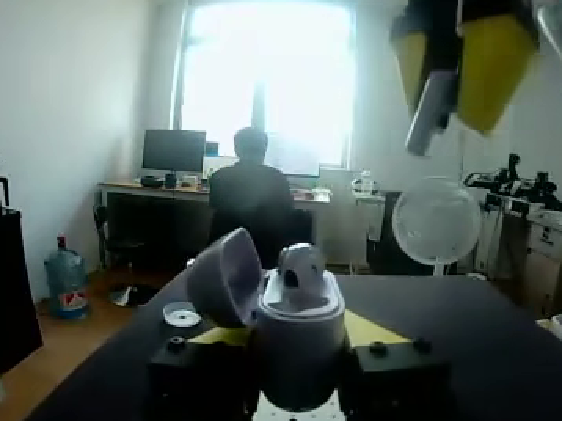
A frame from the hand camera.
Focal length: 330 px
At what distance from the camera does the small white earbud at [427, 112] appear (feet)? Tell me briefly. Close to 0.3 feet.
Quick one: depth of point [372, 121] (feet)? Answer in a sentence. The camera is 8.8 feet from point [372, 121].
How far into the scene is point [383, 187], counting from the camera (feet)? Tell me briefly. Around 9.0 feet.
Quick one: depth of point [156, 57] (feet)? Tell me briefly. Approximately 8.9 feet.
